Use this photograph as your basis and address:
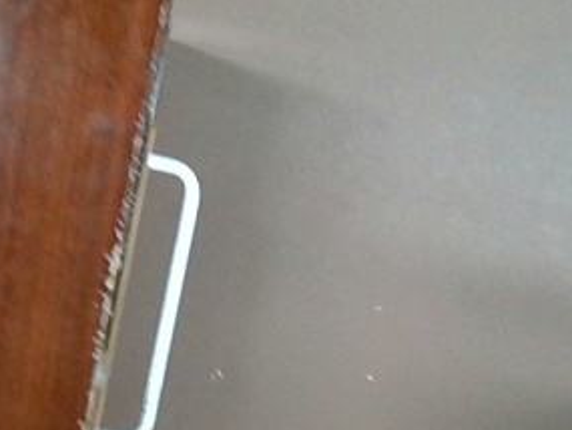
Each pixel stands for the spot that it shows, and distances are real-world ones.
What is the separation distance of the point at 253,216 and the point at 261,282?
51mm

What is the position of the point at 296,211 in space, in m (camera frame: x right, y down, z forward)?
(0.007, -0.001, 0.601)

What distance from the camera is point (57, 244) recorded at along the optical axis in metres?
0.37

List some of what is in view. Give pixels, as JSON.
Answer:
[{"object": "handle", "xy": [171, 308]}]

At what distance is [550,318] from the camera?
63.4cm

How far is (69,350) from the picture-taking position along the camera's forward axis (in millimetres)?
367

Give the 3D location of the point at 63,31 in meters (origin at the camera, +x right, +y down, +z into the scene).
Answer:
(-0.102, -0.083, 0.366)

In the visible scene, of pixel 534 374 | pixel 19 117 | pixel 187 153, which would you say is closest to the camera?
pixel 19 117

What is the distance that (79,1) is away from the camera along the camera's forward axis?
0.37 metres

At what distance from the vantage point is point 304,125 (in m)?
0.60

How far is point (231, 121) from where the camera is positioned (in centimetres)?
59.3

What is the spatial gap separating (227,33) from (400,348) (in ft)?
0.90

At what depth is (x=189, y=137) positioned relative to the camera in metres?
0.59

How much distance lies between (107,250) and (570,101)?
0.42 m

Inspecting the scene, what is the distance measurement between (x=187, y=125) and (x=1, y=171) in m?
0.24

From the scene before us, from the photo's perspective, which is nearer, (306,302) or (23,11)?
(23,11)

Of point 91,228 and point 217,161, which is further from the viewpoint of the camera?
point 217,161

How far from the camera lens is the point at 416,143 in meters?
0.61
